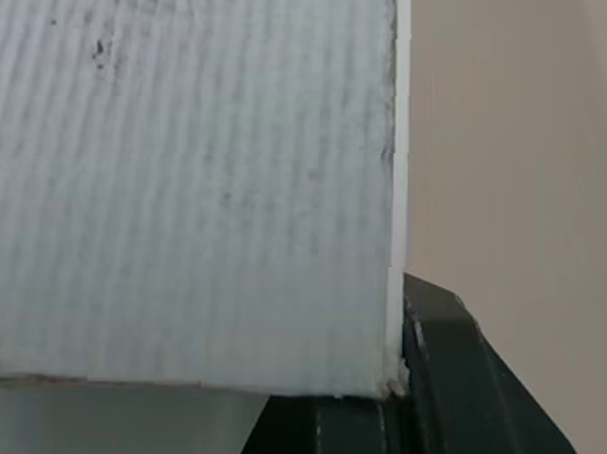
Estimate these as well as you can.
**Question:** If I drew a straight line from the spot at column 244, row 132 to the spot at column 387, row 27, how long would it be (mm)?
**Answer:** 20 millimeters

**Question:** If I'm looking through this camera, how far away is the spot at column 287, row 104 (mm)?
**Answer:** 71 millimeters

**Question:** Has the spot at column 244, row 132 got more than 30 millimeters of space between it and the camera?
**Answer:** yes

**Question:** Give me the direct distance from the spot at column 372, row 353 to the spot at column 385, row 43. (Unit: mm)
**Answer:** 32 millimeters

